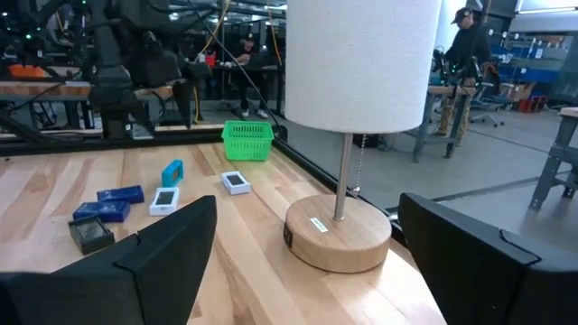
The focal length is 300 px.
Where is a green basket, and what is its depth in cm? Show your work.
Location: (249, 143)
Edge pixels: (224, 140), (271, 140)
Size in pixels = 271 − 224 = 47 px
Physical size ≈ 10.2 cm
Depth = focal length × physical size ÷ size in pixels = 300 × 10.2 ÷ 47 = 65.1 cm
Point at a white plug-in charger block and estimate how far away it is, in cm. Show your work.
Location: (163, 207)
Edge pixels: (153, 201), (178, 201)
Size in pixels = 178 − 153 = 25 px
Physical size ≈ 3.7 cm
Depth = focal length × physical size ÷ size in pixels = 300 × 3.7 ÷ 25 = 44.4 cm
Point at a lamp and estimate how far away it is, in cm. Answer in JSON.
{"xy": [359, 41], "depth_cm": 25.2}
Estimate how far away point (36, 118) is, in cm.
150.3
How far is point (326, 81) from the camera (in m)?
0.27
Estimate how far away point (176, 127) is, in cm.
80.7
